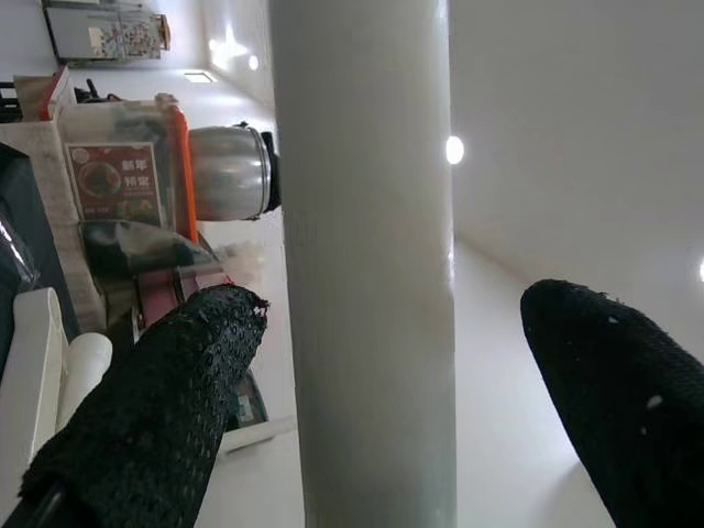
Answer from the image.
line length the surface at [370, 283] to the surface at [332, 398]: 3cm
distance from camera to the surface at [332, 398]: 10cm
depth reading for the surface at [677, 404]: 6cm
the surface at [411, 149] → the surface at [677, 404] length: 6cm
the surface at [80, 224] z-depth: 112cm
